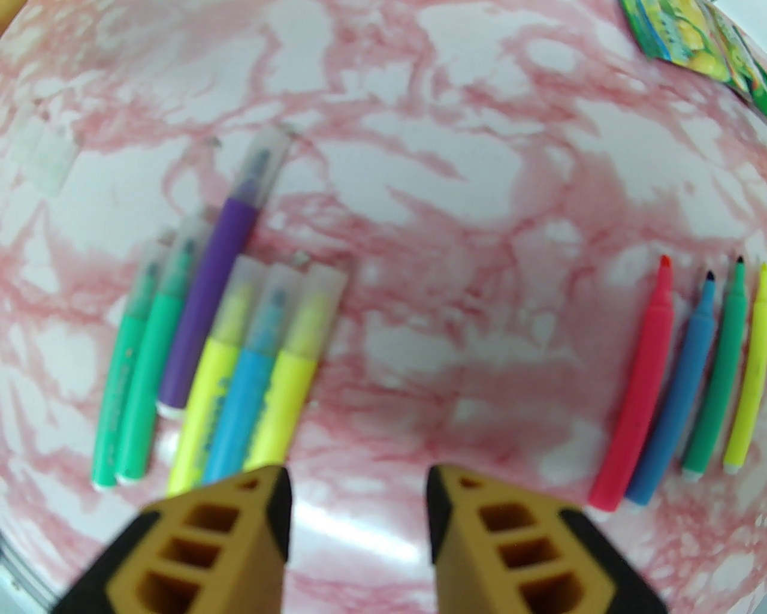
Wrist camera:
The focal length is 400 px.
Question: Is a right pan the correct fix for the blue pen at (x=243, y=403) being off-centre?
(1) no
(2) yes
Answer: 1

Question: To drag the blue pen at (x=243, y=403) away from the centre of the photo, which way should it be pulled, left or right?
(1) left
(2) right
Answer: 1

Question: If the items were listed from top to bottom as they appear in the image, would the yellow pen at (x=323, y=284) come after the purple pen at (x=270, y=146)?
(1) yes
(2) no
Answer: 1

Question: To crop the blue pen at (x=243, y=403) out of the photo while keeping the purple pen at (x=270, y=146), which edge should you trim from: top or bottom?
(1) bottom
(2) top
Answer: 1

